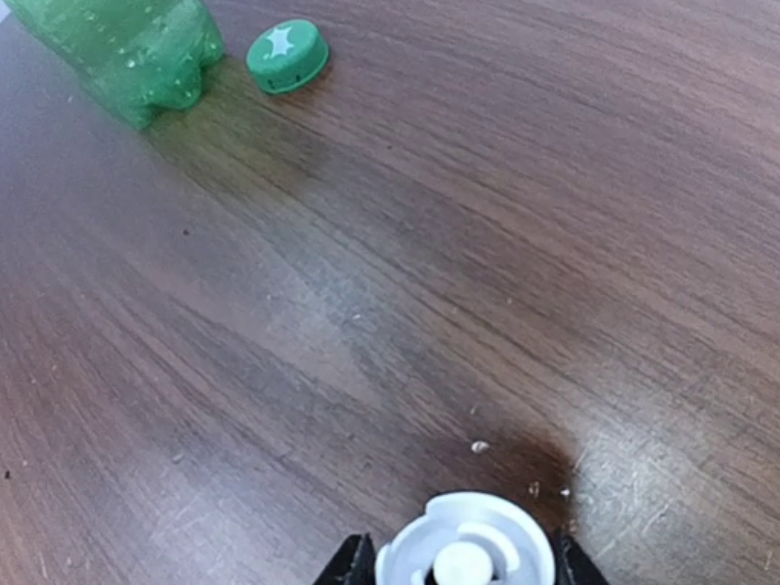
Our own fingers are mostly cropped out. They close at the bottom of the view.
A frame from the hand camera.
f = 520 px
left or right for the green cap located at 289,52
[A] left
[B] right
[A]
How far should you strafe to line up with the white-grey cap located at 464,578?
0.1 centimeters to the right
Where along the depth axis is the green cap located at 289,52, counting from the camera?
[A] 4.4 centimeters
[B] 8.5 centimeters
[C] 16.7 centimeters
[C]
